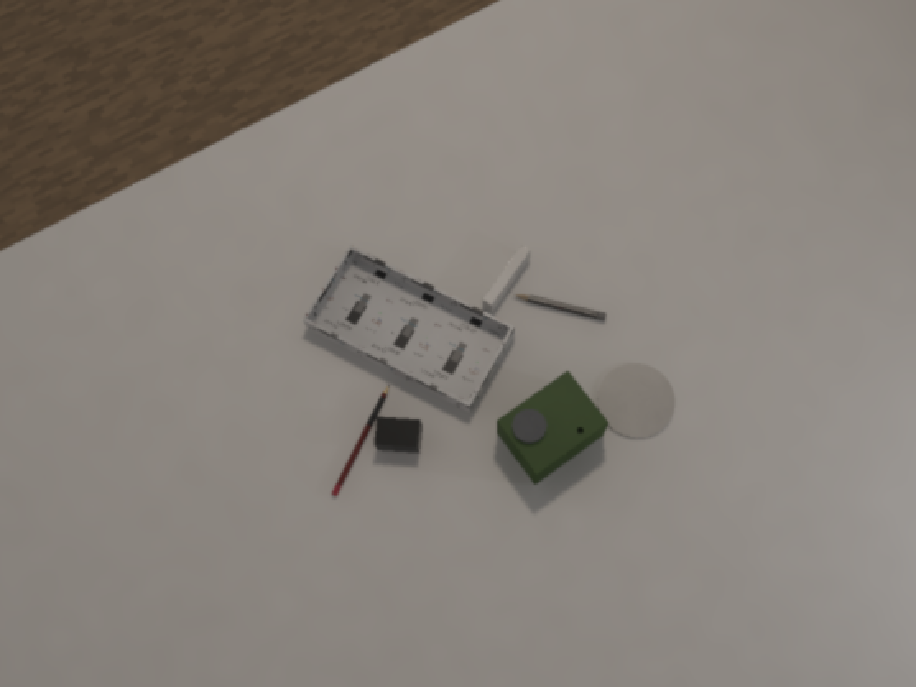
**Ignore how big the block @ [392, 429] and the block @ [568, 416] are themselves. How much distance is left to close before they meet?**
around 89 mm

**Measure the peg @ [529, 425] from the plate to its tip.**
around 6 mm

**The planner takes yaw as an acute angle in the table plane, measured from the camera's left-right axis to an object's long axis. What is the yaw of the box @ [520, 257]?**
around 56°

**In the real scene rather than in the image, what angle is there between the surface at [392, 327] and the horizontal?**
around 0°

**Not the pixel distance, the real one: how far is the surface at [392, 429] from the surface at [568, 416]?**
around 205 mm

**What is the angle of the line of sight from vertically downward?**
around 19°

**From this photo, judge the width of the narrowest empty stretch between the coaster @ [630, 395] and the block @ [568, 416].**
around 12 mm

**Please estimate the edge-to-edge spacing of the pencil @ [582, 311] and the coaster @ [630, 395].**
around 60 mm

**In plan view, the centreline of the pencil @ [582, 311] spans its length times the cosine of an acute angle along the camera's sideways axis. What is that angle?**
around 16°

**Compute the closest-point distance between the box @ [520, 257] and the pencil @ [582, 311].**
around 9 mm

